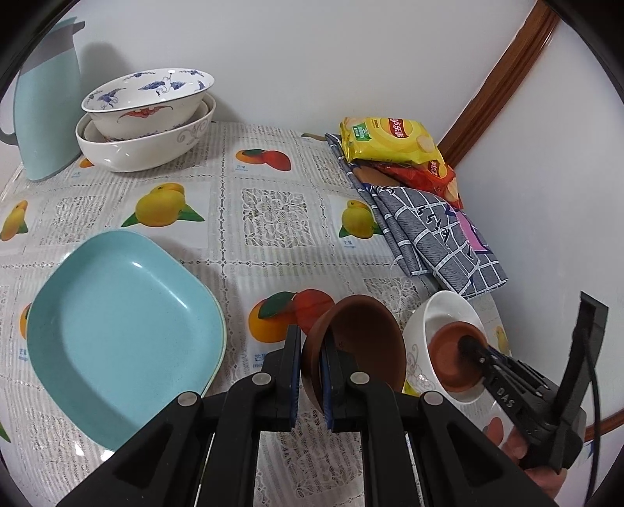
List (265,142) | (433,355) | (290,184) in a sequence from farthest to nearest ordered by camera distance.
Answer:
(265,142) > (290,184) > (433,355)

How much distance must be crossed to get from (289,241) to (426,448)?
22.6cm

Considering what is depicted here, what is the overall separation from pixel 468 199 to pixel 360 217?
42.8 centimetres

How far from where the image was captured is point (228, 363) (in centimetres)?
17.1

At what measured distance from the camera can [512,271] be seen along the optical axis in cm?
41.7

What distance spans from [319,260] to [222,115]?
1.057ft

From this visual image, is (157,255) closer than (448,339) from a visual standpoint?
Yes

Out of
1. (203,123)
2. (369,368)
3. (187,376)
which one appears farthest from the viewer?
(203,123)

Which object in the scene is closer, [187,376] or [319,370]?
[319,370]

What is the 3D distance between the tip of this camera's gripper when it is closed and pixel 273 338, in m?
0.071

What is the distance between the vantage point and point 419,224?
0.905 ft

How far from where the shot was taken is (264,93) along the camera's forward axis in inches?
12.90

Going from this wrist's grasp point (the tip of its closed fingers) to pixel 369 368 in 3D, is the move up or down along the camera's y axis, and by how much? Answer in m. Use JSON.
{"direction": "down", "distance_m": 0.019}

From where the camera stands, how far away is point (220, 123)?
1.107 ft

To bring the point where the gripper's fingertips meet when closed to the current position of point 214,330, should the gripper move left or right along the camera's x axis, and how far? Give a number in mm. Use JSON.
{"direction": "left", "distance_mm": 63}

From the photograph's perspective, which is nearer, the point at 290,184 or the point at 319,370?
the point at 319,370

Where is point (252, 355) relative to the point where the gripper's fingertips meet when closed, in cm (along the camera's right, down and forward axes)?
(-4.4, 3.3, 5.1)

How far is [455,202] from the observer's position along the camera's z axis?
1.300 ft

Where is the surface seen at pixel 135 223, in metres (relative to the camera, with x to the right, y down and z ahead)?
(-0.169, -0.047, 0.188)

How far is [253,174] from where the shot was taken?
0.287 meters

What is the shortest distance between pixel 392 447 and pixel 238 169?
0.314m

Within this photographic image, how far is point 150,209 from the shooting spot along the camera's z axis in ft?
0.655

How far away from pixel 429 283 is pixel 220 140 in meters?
0.368

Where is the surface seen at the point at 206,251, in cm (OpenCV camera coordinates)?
(-9.4, -1.9, 20.9)

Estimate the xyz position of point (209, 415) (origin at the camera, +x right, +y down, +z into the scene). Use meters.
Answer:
(-0.032, 0.046, 0.063)

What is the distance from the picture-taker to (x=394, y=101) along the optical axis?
15.50 inches

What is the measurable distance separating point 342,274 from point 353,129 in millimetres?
261
